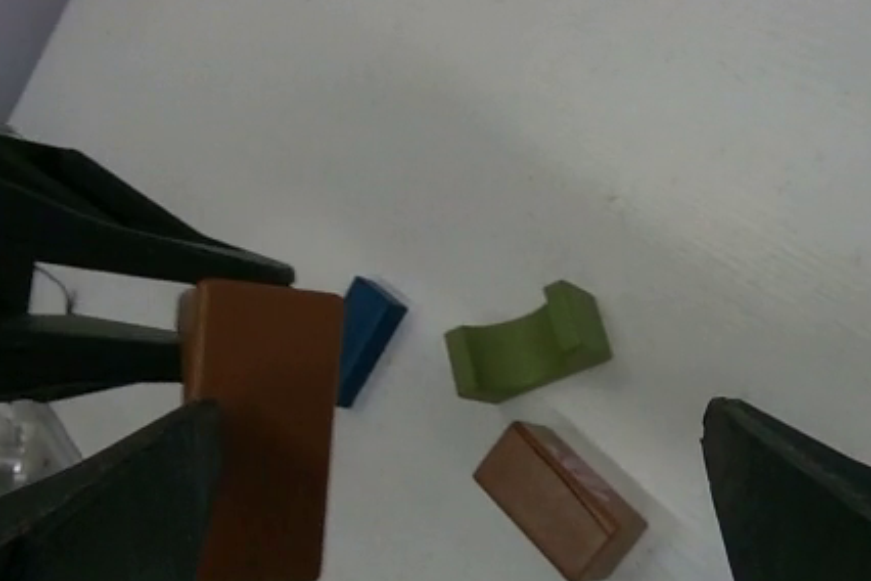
(1) Measuring horizontal pixel position from the image's left edge, is the blue block at column 369, row 334 nearer to that edge than the olive green arch?
Solution: Yes
(2) Horizontally speaking, is the blue block at column 369, row 334 between the olive green arch and the left edge of the image?
Solution: Yes
